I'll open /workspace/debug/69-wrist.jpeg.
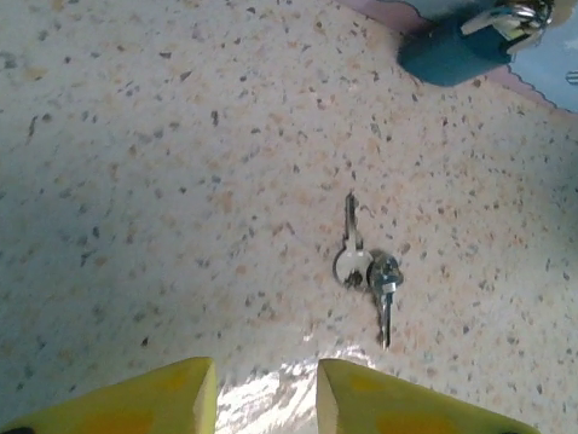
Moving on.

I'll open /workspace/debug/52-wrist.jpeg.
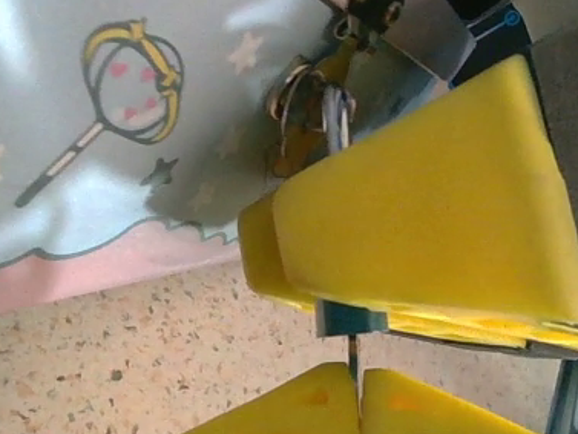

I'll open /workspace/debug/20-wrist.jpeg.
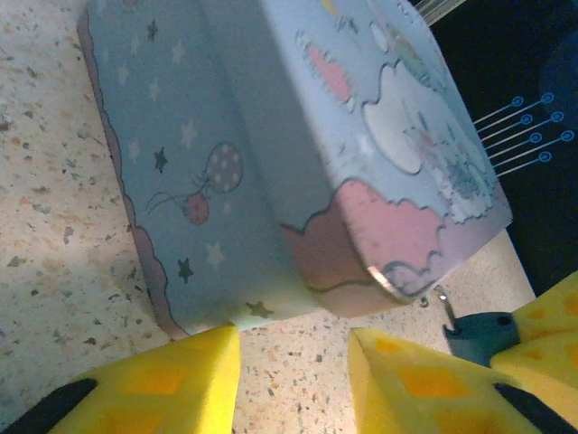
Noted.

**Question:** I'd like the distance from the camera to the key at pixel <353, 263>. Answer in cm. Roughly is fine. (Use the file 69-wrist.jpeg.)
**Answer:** Approx. 15 centimetres

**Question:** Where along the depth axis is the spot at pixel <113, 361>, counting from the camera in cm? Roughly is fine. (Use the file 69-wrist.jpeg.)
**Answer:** Approx. 12 centimetres

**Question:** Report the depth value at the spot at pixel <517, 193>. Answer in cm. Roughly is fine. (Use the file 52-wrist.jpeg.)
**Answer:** Approx. 7 centimetres

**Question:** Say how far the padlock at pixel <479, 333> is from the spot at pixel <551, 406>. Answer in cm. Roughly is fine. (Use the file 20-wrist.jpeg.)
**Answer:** Approx. 3 centimetres

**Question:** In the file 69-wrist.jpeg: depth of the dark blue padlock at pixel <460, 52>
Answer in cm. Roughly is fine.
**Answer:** Approx. 15 centimetres

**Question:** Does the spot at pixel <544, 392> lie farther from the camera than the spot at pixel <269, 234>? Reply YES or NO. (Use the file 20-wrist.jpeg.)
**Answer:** YES

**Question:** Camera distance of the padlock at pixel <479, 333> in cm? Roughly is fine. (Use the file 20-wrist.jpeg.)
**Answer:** Approx. 13 centimetres

